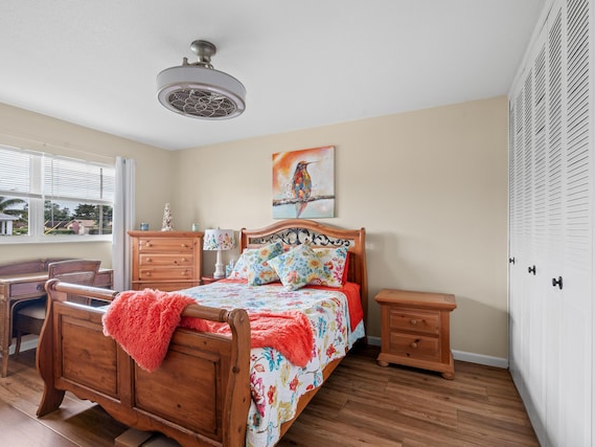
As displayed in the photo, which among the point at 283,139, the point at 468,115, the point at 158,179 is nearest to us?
the point at 468,115

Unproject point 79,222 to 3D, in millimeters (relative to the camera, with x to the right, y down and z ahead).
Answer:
(-2585, -12, 3544)

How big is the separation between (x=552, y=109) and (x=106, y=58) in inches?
110

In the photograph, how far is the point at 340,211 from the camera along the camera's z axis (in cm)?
339

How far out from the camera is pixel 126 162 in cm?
387

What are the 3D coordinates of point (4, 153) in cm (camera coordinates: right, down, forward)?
(-288, -69, 293)

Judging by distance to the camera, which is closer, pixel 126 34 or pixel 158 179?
pixel 126 34

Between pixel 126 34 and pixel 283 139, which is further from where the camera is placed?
pixel 283 139

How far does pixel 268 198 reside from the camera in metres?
3.82

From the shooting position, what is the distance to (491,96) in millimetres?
2752

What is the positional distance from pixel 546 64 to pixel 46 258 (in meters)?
4.49

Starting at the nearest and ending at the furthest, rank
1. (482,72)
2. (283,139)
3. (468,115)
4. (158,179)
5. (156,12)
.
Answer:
(156,12) → (482,72) → (468,115) → (283,139) → (158,179)

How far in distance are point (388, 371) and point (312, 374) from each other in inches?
44.5

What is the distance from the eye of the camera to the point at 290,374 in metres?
1.58

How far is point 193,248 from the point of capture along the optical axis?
3.81 m

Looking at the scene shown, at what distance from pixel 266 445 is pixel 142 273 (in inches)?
118

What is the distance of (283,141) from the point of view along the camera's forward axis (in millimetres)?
3730

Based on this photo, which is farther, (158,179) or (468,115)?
(158,179)

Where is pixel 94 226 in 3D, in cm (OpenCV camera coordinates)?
(-251, 4, 369)

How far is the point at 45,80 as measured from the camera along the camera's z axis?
241cm

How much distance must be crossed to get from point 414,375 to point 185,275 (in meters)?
2.79

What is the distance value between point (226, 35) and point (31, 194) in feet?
9.13

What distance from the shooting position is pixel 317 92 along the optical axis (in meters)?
2.68
